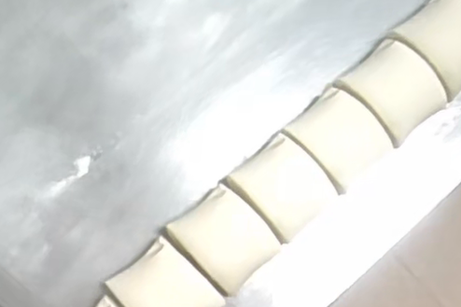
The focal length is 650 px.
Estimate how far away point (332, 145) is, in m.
0.380
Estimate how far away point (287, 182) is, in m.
0.383
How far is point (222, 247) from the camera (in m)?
0.374
